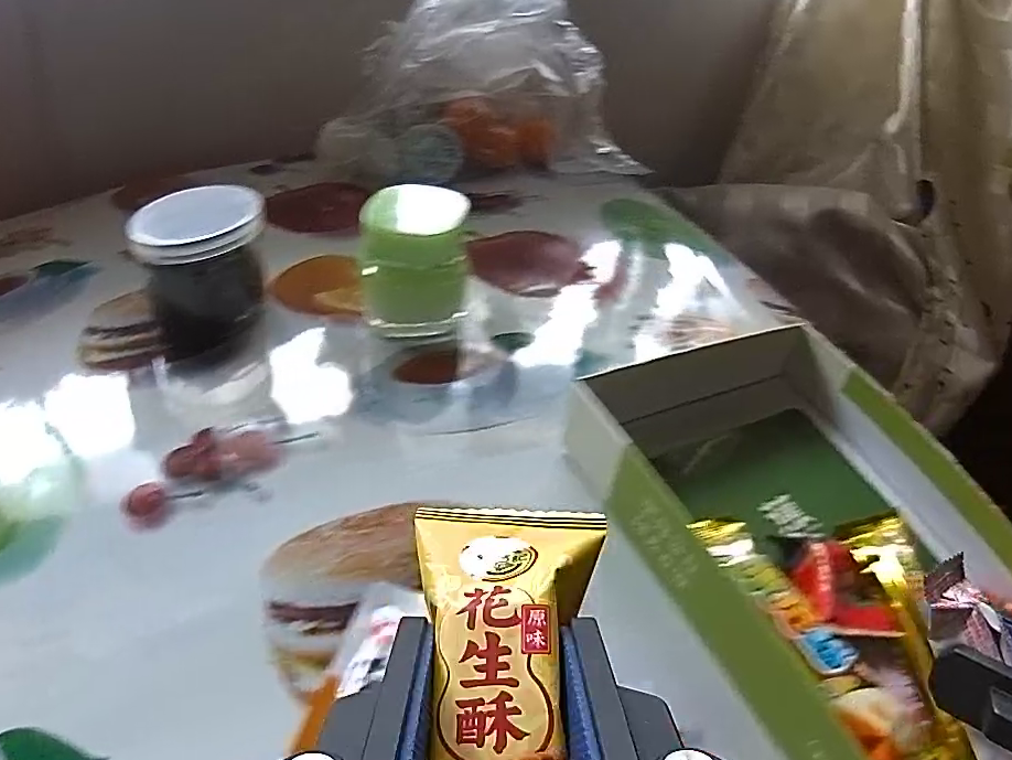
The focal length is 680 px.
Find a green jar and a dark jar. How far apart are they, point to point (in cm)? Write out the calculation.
Green jar: pixel (412, 226), depth ≈ 30.0 cm
Dark jar: pixel (192, 242), depth ≈ 28.6 cm
Offset across the image ≈ 10.5 cm
Depth offset = 30.0 - 28.6 = 1.4 cm
Straight-line distance = sqrt(offset across the image^2 + depth offset^2) = sqrt(10.5^2 + 1.4^2) = 10.6 cm
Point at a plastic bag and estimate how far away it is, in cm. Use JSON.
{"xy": [485, 77], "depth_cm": 41.8}
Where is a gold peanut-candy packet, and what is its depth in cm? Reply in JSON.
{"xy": [504, 575], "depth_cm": 12.4}
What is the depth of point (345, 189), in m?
0.460
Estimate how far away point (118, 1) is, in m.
0.379
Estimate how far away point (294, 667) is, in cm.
21.2
